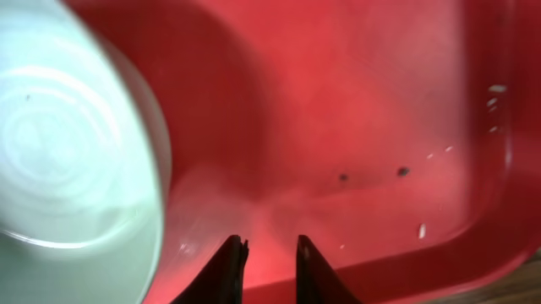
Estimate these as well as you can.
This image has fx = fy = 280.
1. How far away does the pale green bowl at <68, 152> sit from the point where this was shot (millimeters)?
Looks like 112 millimeters.
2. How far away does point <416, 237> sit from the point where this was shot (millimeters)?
Looks like 126 millimeters.
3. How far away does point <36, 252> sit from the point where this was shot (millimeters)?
Looks like 125 millimeters.
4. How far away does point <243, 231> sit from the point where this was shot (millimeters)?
Looks like 126 millimeters.
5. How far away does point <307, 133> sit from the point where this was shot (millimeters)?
Looks like 114 millimeters.
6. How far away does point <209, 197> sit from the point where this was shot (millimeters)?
Looks like 122 millimeters.
